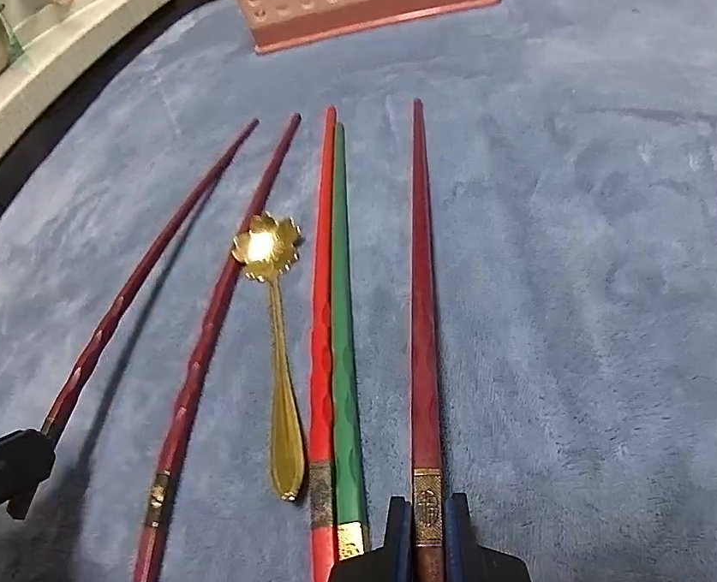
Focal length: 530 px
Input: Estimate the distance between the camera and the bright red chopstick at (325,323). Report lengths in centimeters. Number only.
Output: 18.1
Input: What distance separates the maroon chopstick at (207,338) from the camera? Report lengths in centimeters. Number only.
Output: 19.8
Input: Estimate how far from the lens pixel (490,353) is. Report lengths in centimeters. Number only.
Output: 15.8
